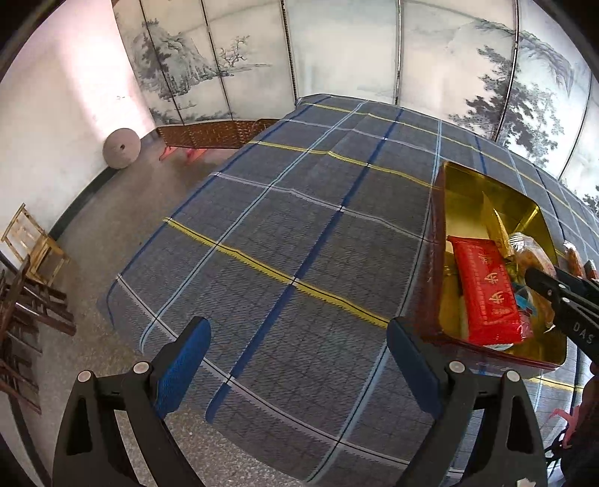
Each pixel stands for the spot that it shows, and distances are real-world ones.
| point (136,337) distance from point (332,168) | 33.6 centimeters. |
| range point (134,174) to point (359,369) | 245.7 centimeters. |
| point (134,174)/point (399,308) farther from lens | Point (134,174). |
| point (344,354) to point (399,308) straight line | 6.5 centimeters. |
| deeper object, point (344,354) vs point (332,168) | Point (332,168). |
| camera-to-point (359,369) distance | 16.6 centimeters. |
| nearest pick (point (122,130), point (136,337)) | Point (136,337). |
